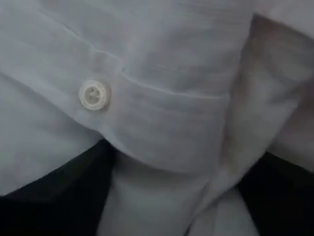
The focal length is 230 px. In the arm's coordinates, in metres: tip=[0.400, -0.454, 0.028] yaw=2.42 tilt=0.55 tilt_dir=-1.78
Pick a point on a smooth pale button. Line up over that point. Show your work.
Smooth pale button: at (94, 95)
Going straight down, the gripper lands at: (171, 150)
Offset right in the image ≈ -0.028 m
Offset up in the image ≈ 0.024 m
Image right, in the arm's axes = (cos(yaw), sin(yaw)) = (cos(2.42), sin(2.42)) = (-0.751, 0.661)
Image up, in the arm's axes = (-sin(yaw), cos(yaw)) = (-0.661, -0.751)
Move = offset right × image right + offset up × image up = -0.028 × (-0.751, 0.661) + 0.024 × (-0.661, -0.751) = (0.005, -0.037) m
New position = tip + move = (0.400, -0.454) + (0.005, -0.037) = (0.405, -0.491) m
Length of the move = √(0.005² + (-0.037)²) = 0.037 m
Lined up already (within 0.02 m)? 0.037 ≥ 0.02, so no
